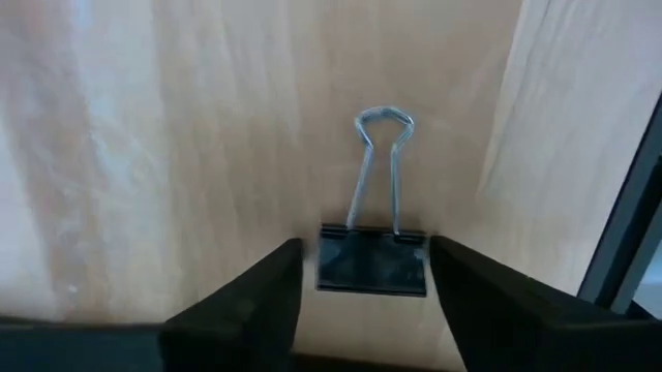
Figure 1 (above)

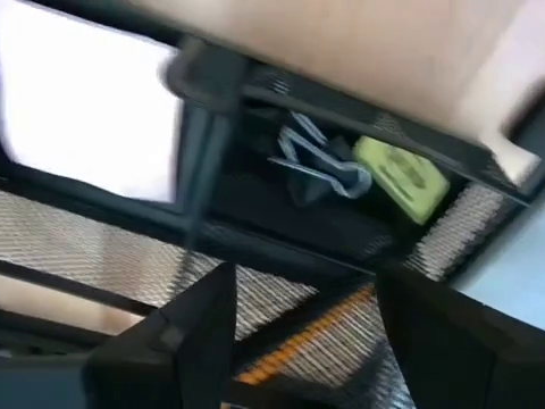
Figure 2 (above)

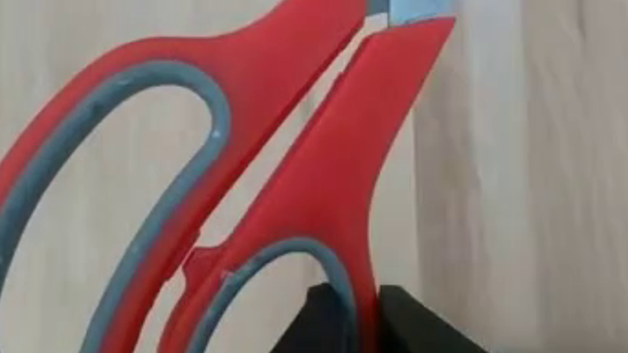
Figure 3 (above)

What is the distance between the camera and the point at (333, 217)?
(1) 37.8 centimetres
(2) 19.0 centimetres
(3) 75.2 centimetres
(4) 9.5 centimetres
4
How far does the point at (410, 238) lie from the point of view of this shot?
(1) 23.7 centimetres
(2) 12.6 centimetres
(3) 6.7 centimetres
1
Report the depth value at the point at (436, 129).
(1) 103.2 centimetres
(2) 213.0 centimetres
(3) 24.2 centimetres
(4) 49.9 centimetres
3
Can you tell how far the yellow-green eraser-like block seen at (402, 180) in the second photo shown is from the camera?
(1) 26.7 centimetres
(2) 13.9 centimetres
2
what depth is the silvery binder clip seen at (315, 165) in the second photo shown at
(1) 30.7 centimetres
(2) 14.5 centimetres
2
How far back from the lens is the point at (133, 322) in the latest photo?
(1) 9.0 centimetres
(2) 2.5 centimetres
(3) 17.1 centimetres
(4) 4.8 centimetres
1
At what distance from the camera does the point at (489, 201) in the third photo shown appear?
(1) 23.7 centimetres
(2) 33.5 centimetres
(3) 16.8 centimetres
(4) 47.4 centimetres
1
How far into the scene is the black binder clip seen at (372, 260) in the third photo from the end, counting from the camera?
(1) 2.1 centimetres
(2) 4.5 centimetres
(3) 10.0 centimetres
3
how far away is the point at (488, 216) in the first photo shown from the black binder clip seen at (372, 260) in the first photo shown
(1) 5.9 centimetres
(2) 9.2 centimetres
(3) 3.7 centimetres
3
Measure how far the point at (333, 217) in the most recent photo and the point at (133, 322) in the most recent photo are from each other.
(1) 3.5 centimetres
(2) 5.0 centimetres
1
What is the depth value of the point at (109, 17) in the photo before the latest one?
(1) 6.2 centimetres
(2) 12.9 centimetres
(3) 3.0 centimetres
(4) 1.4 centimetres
2
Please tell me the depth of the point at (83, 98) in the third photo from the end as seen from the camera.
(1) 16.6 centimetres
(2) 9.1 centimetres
2
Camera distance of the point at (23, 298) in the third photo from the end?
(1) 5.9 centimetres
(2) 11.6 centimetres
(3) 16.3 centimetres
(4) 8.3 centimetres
2
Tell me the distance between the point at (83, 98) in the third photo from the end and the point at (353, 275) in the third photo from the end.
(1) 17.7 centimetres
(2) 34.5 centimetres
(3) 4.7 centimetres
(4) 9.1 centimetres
4
